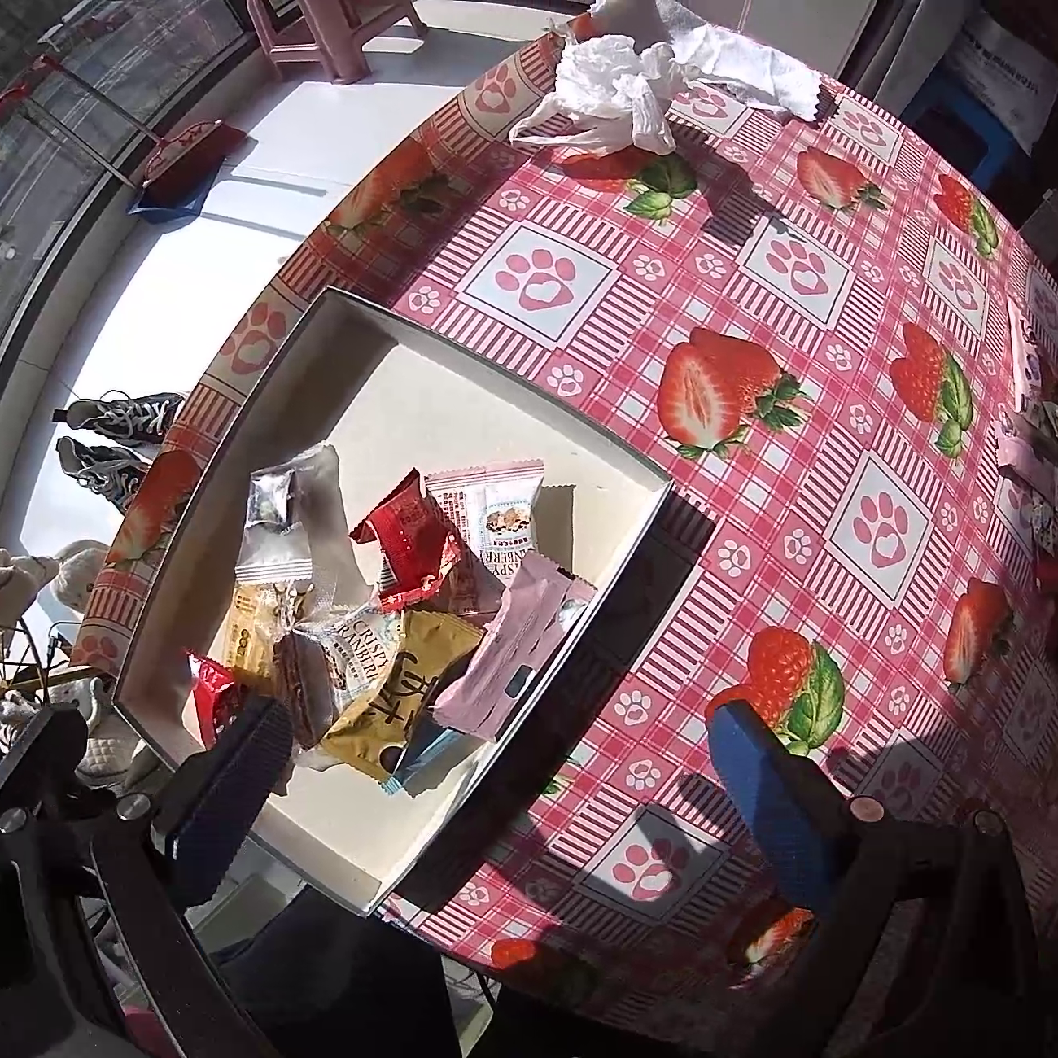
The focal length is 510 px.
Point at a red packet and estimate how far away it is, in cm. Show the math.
Pixel: (421, 548)
Edges: (378, 505), (433, 595)
Apparent size = sqrt((433 - 378)**2 + (595 - 505)**2) = 105 px
Real size ~ 5.0 cm
Depth = focal length * real size / apparent size = 510 * 5.0 / 105 = 24.3 cm
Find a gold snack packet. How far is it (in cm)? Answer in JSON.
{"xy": [372, 732], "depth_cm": 24.0}
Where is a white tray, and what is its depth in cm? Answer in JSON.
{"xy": [400, 398], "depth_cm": 27.2}
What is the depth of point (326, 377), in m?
0.276
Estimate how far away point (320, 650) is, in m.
0.247
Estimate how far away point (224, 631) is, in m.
0.280
